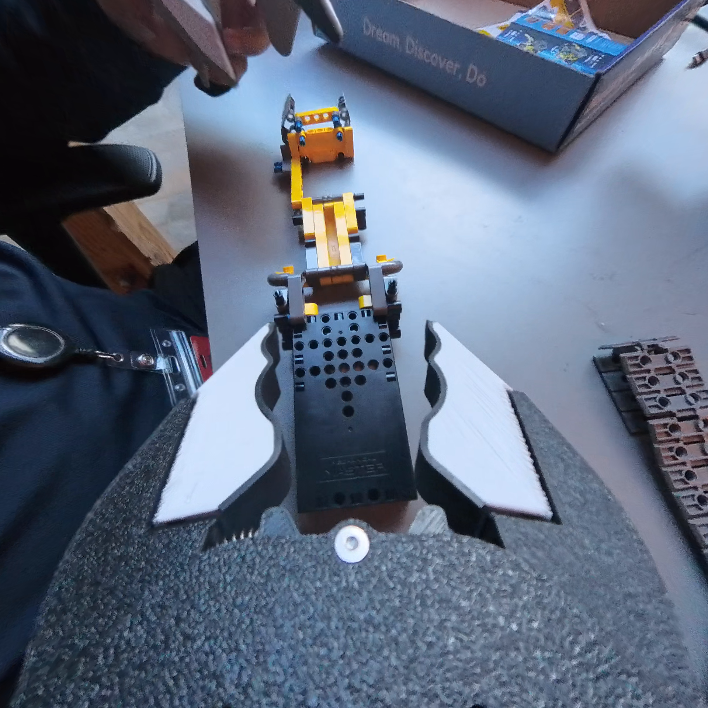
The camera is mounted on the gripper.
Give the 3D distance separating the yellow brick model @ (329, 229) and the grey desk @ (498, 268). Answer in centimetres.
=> About 12.7 cm, straight-line.
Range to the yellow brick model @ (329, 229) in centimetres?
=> About 21.8 cm from the camera.
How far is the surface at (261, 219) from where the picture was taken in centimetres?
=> Depth: 24.9 cm.
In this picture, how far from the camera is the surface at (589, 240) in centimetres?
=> 22.4 cm from the camera.
